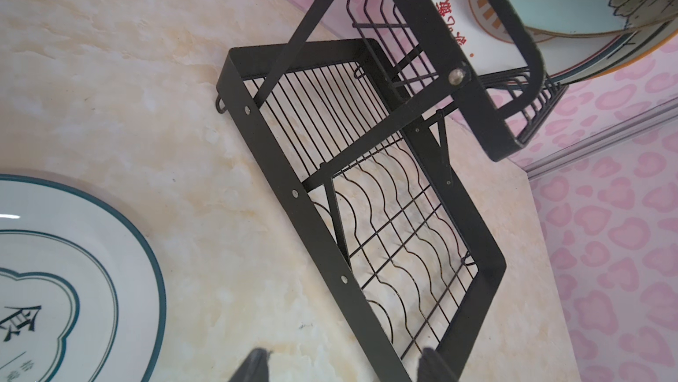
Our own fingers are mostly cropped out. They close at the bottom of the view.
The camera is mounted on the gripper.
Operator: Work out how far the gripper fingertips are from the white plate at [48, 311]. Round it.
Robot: The white plate at [48, 311] is 24 cm away.
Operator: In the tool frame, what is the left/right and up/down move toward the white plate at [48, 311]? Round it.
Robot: The gripper should go 21 cm left and 8 cm down.
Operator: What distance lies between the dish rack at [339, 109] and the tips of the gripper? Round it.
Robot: Looks like 42 cm.
